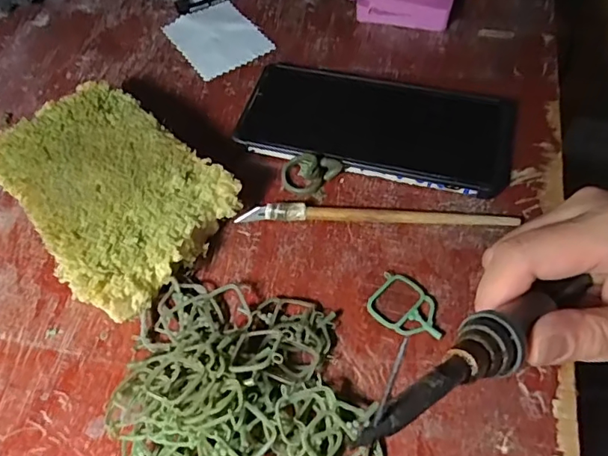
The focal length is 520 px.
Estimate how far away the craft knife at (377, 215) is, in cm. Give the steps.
Edge pixels: (239, 215), (520, 218)
Actual span across the view ≈ 16.0 cm
Span in pixels = √((520 - 239)² + (218 - 215)²) = 281 px
Distance from the camera = focal length × actual span / span in pixels = 520 × 16.0 / 281 = 29.6 cm
